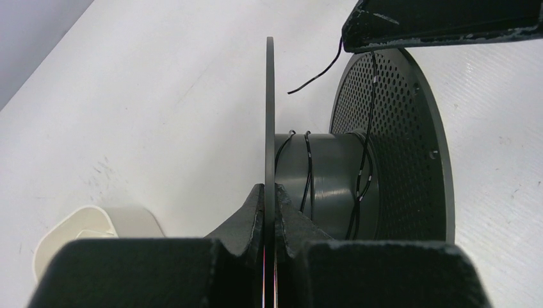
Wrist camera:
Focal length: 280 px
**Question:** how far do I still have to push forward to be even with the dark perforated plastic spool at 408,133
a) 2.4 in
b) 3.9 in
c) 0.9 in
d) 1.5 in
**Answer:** c) 0.9 in

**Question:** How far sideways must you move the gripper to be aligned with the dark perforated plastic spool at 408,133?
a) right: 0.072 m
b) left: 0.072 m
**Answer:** a) right: 0.072 m

